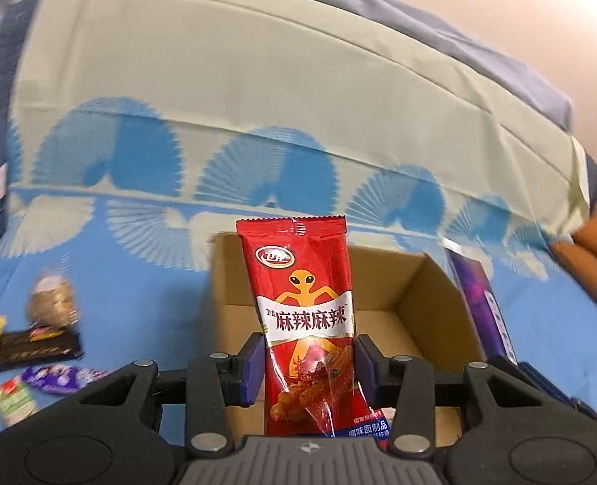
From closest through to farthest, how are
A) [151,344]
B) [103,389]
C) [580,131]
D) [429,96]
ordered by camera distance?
[103,389] → [151,344] → [429,96] → [580,131]

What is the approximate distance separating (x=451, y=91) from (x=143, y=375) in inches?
31.45

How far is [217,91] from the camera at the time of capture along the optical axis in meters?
0.527

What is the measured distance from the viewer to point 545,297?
717 mm

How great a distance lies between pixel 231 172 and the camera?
23.20 inches

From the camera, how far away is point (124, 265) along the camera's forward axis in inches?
17.77

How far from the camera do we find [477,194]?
0.803 meters

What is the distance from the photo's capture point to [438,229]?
0.806 meters

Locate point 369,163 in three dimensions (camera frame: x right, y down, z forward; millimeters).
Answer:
(143, -161, 676)

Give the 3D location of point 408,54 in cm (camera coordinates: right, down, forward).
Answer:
(22.3, -39.4, 61.3)

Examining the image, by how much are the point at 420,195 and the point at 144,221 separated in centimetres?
57.7

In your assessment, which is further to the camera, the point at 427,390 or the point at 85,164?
the point at 85,164

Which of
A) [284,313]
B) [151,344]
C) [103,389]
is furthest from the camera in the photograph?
[151,344]

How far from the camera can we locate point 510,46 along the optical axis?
0.768 metres

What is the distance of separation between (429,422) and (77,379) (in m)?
0.332

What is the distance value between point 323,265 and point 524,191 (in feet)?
3.162

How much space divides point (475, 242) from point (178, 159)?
767 mm

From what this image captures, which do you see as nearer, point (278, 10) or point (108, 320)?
point (108, 320)

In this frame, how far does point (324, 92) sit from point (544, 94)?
2.573ft

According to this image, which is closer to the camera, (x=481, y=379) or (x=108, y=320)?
(x=481, y=379)

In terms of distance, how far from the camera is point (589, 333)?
2.036ft

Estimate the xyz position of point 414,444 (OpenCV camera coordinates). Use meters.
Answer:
(0.022, 0.039, 0.056)

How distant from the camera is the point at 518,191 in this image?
0.847 metres
